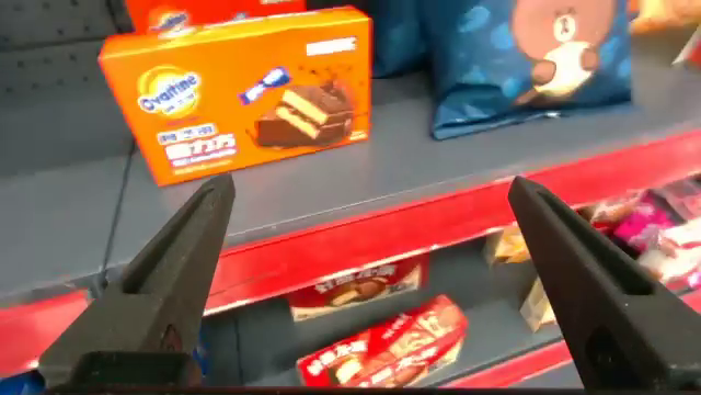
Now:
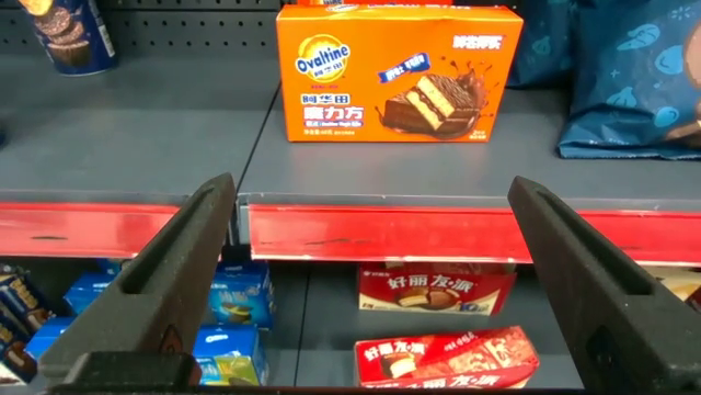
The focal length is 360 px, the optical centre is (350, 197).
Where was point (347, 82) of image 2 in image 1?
[207, 112]
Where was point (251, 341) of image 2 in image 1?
out of view
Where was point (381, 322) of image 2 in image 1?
[319, 327]
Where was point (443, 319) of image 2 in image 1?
[376, 307]
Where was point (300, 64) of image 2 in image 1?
[144, 103]
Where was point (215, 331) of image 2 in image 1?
out of view
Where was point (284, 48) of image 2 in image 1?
[119, 90]
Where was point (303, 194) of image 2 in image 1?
hidden
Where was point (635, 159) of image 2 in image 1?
[498, 128]
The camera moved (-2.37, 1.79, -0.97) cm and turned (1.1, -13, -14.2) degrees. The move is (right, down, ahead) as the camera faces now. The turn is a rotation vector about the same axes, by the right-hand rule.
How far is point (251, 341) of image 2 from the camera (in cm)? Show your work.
Same point in image 1: out of view, so can't triangulate
Depth ~ 47.7 cm
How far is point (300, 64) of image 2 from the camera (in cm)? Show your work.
Same point in image 1: (144, 103)
Lens distortion: small
Without the rotation = (144, 103) rotated by (-1.1, 13, 14.2) degrees = (266, 84)
Parallax in x = 266 - 300 = -34 px
Pixels from centre = 266 - 350 = -84 px
Depth = (focal length * move right - pixels from centre * move ahead) / parallax = (360 * (-2.37) - (-84) * (-0.97)) / (-34) = (-853.2 - 81.48) / (-34) = -934.68 / (-34) = 27.5 cm
